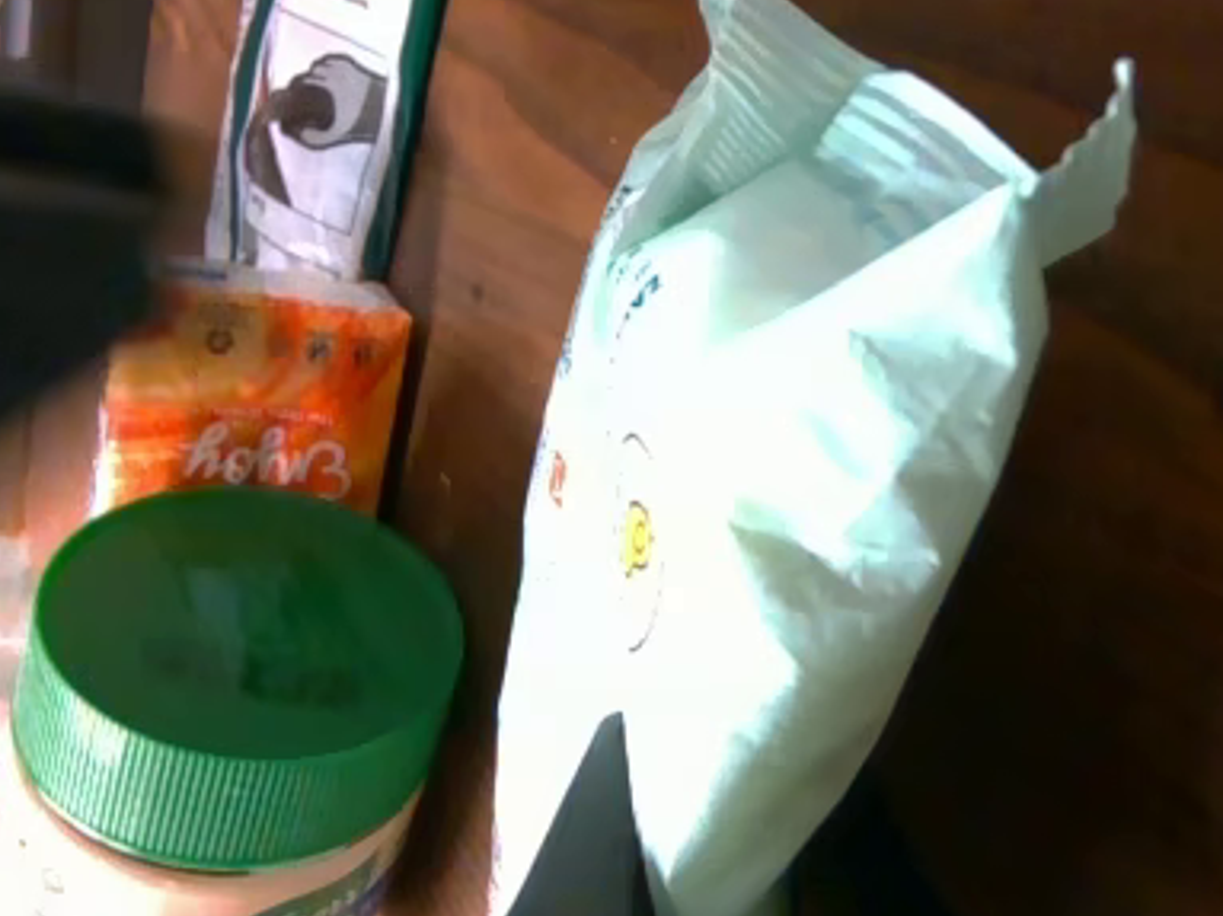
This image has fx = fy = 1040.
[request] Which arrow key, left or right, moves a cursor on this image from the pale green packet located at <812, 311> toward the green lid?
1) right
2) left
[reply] 2) left
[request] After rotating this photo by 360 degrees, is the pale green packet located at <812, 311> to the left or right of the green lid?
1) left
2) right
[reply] 2) right
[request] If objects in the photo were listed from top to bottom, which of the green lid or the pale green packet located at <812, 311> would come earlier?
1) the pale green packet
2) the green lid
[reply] 1) the pale green packet
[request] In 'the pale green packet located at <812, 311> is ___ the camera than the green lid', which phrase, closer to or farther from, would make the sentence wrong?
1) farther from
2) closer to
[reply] 1) farther from
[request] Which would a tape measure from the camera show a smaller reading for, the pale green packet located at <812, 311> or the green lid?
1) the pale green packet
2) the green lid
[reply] 1) the pale green packet
